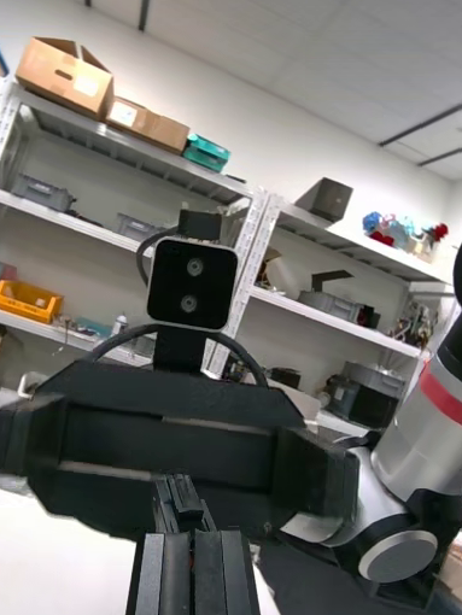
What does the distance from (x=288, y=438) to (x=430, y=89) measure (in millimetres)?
2709

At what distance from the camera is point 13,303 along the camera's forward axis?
2.525 m

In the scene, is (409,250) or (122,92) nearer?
(122,92)

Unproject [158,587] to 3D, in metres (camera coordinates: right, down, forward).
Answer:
(-0.014, 0.056, 0.091)

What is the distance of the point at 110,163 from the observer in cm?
295.0

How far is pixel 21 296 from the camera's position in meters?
2.763

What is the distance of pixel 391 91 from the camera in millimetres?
2560

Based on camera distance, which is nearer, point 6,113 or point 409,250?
point 6,113

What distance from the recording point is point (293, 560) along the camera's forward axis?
2.707m

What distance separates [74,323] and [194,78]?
5.384 feet

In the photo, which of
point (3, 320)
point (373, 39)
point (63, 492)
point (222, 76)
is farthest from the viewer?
point (222, 76)

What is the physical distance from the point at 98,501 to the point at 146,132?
246.0 cm

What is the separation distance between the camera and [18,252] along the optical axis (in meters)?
2.945

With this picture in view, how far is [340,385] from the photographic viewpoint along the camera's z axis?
323.3 cm

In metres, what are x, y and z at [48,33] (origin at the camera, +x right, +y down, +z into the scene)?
(-1.035, -1.562, 2.694)

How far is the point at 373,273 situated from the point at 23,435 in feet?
11.519

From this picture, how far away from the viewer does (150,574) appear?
0.094m

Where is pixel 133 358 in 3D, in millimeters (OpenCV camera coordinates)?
(-586, 309, 2803)

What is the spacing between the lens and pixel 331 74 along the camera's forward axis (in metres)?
2.570

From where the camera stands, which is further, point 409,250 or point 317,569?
point 409,250

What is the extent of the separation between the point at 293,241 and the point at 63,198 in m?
1.522

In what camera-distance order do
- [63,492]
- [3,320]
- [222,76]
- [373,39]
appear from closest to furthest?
[63,492] → [373,39] → [3,320] → [222,76]

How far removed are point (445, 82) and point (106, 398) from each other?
265.6 centimetres
